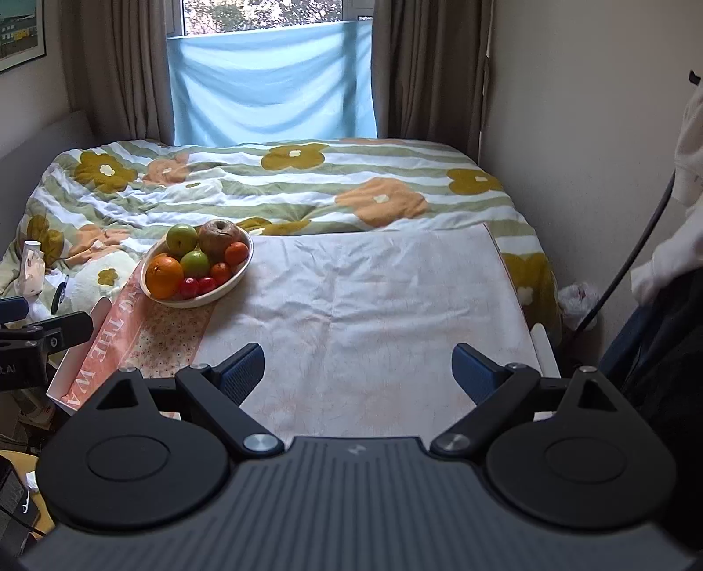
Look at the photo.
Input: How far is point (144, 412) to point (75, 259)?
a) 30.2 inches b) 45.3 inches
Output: b) 45.3 inches
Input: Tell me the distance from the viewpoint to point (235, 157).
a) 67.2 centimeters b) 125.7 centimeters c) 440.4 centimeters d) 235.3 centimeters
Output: b) 125.7 centimeters
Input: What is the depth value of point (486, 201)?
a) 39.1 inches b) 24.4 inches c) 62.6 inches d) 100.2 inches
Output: a) 39.1 inches
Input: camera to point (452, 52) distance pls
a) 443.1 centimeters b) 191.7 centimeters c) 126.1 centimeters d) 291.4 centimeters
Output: c) 126.1 centimeters
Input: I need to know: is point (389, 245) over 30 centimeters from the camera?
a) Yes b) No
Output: a) Yes
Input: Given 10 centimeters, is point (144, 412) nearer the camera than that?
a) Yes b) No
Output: a) Yes
